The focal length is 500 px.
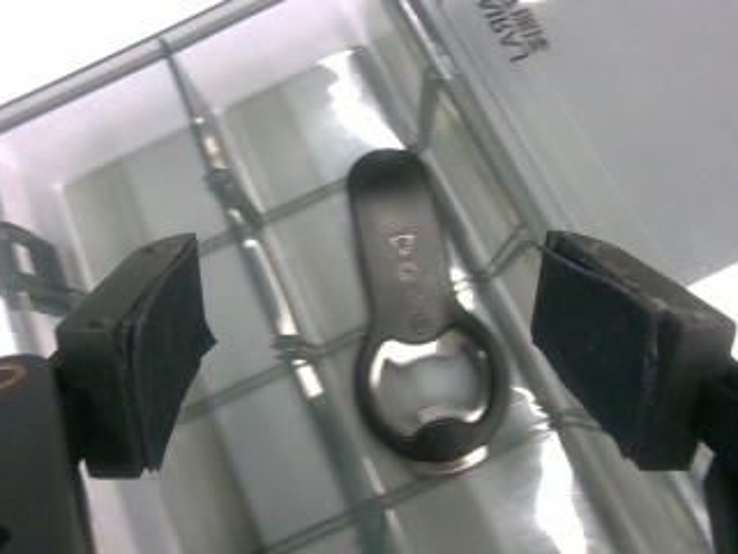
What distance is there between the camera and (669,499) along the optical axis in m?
0.146

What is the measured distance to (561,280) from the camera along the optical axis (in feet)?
0.307

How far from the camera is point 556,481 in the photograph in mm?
150

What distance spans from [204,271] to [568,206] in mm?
123

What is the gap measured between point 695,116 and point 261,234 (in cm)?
14.8

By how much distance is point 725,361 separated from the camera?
0.073 meters

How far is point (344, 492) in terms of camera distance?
0.152 m

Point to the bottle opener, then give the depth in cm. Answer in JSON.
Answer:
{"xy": [411, 303], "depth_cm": 15.3}

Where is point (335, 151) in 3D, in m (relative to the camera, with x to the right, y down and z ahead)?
(-0.012, -0.044, 0.176)

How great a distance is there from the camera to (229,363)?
16.2 centimetres

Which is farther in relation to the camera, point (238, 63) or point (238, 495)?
point (238, 63)

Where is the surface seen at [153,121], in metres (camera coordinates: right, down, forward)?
(-0.080, -0.058, 0.180)

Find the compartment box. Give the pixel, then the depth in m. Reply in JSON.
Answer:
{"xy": [584, 128], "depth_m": 0.172}

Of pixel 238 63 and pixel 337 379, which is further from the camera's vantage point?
pixel 238 63

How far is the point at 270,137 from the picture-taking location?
17.8 centimetres

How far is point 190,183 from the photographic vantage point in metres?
0.175

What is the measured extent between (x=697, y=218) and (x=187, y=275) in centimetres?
15.5

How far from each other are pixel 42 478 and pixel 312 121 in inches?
5.94

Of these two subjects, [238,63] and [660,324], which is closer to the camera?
[660,324]
